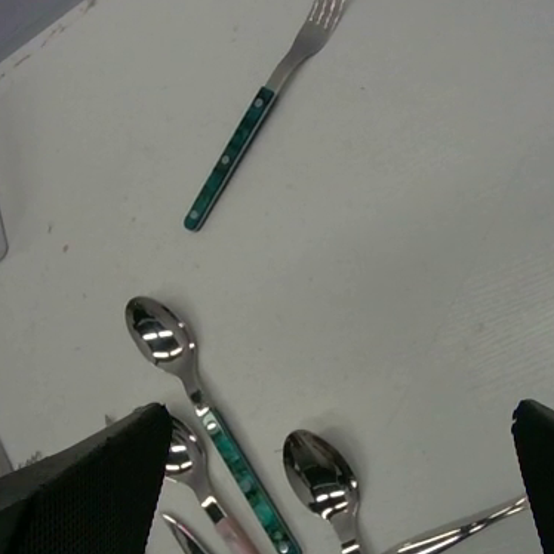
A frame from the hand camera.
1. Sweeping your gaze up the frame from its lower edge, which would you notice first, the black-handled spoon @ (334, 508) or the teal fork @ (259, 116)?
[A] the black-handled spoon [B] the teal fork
[A]
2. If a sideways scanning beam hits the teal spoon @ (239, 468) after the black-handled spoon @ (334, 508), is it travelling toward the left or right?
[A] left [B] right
[A]
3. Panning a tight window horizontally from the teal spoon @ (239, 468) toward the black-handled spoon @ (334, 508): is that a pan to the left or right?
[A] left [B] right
[B]
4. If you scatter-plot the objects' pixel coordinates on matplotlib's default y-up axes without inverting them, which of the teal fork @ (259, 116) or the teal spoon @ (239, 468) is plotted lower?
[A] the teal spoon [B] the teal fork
[B]
